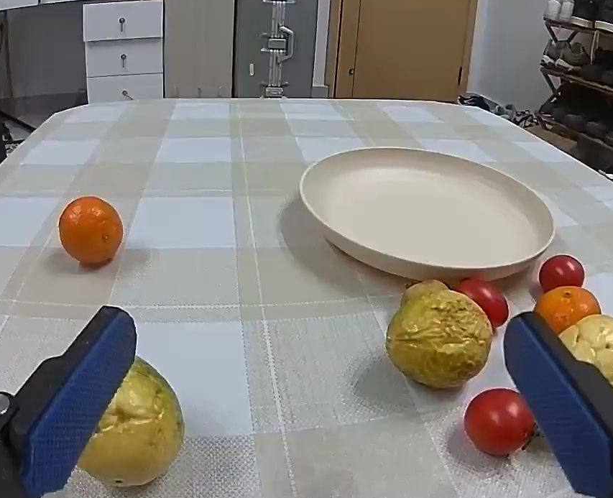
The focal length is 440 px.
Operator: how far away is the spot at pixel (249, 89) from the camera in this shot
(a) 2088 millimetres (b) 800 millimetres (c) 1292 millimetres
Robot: (a)
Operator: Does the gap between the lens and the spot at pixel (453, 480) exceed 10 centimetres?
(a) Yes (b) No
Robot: (a)
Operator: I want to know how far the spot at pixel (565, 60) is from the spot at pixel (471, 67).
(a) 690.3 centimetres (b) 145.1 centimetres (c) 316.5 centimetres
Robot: (b)
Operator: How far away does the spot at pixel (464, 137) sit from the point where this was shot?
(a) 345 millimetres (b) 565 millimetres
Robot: (b)
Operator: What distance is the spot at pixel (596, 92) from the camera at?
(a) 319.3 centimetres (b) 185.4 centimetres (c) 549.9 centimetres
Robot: (b)
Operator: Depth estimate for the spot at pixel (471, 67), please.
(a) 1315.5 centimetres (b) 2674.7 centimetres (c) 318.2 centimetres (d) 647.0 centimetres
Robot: (c)
